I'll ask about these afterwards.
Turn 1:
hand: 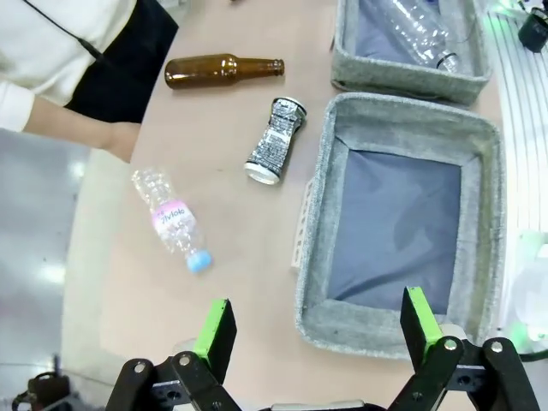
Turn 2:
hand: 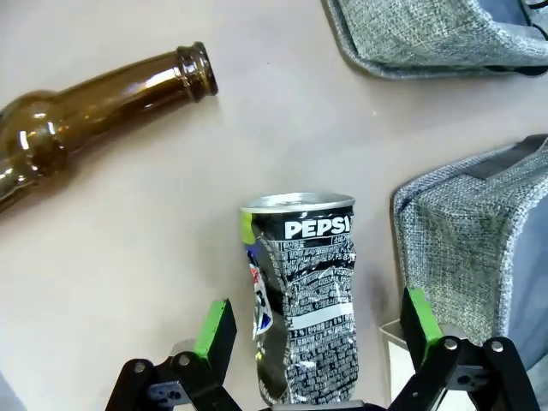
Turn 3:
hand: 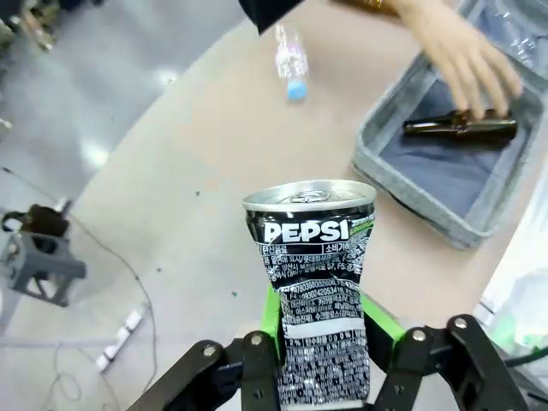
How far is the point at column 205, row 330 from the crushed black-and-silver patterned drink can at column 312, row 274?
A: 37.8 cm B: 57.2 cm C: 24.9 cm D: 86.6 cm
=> A: 37.8 cm
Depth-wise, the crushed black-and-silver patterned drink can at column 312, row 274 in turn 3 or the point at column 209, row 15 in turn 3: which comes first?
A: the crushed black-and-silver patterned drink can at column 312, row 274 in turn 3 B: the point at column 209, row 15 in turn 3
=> A: the crushed black-and-silver patterned drink can at column 312, row 274 in turn 3
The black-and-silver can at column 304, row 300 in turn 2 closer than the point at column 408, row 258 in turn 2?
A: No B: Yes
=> B: Yes
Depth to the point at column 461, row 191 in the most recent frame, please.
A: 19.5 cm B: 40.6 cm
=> B: 40.6 cm
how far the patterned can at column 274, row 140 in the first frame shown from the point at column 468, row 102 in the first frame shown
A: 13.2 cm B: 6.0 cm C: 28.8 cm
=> C: 28.8 cm
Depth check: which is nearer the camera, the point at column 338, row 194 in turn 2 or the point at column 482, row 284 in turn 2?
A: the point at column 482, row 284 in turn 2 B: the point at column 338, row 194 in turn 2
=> A: the point at column 482, row 284 in turn 2
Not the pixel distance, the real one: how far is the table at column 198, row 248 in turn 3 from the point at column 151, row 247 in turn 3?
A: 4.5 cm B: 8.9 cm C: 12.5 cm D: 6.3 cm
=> B: 8.9 cm
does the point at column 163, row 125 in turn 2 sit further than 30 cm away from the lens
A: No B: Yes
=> A: No
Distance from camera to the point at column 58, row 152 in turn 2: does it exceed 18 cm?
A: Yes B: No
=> B: No
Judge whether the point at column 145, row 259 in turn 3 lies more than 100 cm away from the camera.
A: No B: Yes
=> A: No
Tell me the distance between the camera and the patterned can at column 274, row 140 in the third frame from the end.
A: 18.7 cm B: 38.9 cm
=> B: 38.9 cm
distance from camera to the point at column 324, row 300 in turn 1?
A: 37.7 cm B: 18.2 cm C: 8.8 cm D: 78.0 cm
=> A: 37.7 cm
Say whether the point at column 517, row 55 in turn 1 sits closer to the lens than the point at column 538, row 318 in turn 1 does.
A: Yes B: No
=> B: No
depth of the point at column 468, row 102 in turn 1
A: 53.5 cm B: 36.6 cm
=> B: 36.6 cm
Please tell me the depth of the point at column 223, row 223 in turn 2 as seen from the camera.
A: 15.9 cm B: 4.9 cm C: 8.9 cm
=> A: 15.9 cm
